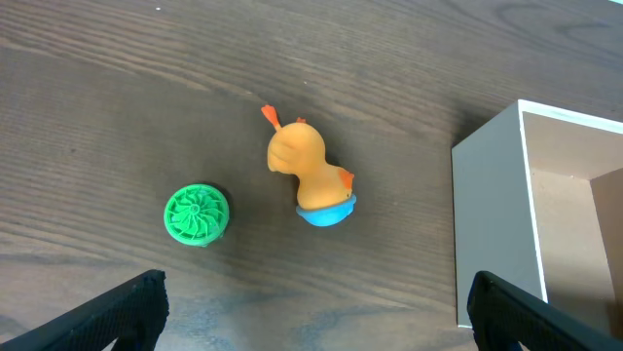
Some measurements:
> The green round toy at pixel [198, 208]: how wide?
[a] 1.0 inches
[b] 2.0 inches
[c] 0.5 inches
[b]
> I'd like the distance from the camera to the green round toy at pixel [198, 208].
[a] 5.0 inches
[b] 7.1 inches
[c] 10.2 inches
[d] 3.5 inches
[c]
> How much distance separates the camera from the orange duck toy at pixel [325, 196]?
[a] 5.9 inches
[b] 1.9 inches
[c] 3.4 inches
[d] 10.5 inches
[d]
